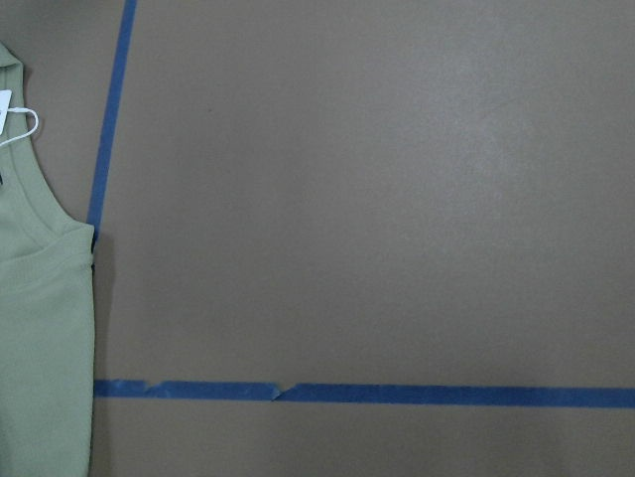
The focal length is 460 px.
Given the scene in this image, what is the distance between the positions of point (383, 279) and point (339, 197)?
0.194ft

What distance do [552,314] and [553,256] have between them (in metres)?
0.03

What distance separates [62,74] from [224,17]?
0.13m

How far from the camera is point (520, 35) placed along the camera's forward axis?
12.19 inches

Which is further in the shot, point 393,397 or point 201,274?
point 201,274

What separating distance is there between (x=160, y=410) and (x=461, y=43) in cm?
30.2

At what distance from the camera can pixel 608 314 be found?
24.9cm

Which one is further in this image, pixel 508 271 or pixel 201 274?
pixel 201 274

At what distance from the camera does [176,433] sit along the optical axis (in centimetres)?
25.4

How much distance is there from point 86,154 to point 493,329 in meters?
0.29

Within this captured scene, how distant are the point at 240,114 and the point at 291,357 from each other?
6.57 inches

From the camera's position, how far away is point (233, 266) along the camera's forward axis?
28.3 cm

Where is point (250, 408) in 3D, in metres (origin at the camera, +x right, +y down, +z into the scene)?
(-0.038, 0.096, 0.256)

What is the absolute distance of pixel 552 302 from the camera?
25.5 cm

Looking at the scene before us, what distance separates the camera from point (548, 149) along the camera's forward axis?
282mm

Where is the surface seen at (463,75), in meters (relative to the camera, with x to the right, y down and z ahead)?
(0.097, -0.108, 0.305)

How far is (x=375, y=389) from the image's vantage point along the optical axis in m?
0.25

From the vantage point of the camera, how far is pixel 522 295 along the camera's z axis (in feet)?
0.84

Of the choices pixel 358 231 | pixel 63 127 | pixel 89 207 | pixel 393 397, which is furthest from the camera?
pixel 63 127

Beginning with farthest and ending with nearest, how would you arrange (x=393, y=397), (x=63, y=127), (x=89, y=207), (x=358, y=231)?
(x=63, y=127) > (x=89, y=207) > (x=358, y=231) > (x=393, y=397)

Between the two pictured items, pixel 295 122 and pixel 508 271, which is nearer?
pixel 508 271

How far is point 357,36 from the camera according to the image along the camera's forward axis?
32.6 cm

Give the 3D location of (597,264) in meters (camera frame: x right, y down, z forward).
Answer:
(0.157, 0.016, 0.258)
